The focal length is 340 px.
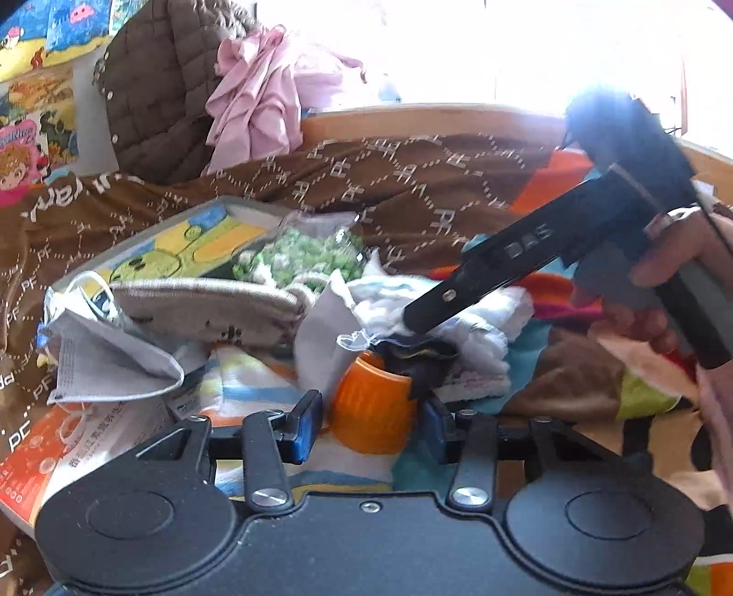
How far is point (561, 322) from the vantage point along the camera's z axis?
248mm

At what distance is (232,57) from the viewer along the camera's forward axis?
22.23 inches

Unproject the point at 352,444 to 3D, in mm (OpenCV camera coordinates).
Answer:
(-8, 59, 152)

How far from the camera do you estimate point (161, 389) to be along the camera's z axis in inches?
6.00

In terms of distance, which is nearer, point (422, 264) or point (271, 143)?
point (422, 264)

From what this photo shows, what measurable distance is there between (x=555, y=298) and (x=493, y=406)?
0.142 metres

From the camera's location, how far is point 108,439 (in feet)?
0.439

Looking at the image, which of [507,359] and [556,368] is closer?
[556,368]

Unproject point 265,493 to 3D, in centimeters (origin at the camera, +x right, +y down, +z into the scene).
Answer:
(-2.1, 3.6, 6.0)

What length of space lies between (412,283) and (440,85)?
2.944m

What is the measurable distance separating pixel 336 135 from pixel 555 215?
1.953 feet

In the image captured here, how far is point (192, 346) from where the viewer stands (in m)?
0.190

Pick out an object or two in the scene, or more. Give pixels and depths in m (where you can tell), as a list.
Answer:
- grey pouch [206,309]
- dark cloth [419,360]
- upright orange cup [372,407]: 0.139 m

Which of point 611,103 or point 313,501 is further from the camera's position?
point 611,103

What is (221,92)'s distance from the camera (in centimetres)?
59.5

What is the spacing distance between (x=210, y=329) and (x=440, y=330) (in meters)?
0.133

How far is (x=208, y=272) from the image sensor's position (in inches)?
12.34

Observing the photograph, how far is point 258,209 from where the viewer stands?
49.2 cm
